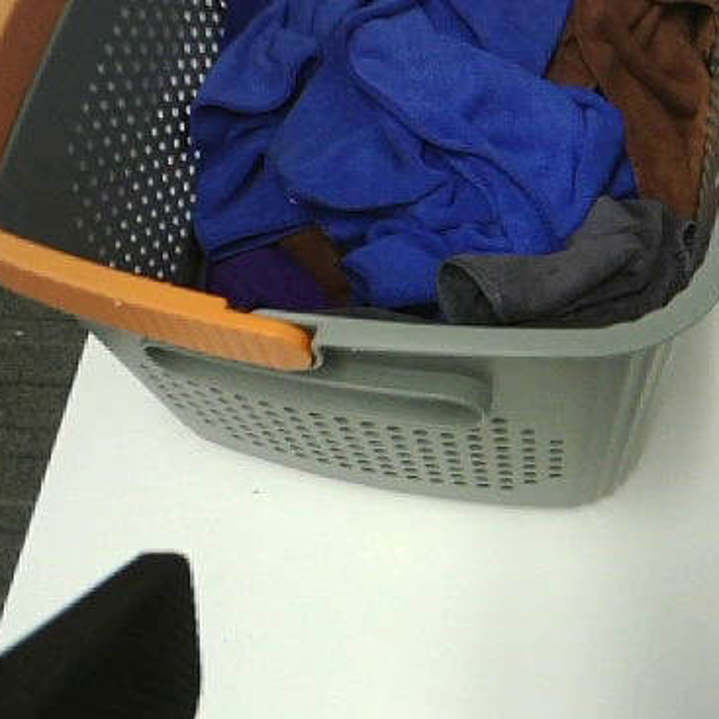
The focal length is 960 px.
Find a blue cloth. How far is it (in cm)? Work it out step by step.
Location: (379, 108)
Edges: (192, 122), (622, 122)
Apparent size = 622 − 192 = 430 px
Real size ≈ 20.8 cm
Depth = focal length × real size / apparent size = 960 × 20.8 / 430 = 46.4 cm
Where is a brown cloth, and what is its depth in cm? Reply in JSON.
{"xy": [641, 30], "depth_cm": 50.8}
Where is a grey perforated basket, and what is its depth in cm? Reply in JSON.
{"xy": [467, 412], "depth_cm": 33.4}
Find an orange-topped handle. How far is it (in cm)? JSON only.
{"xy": [0, 63], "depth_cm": 33.6}
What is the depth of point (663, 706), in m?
0.41
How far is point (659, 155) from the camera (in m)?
0.48
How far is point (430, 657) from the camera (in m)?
0.42
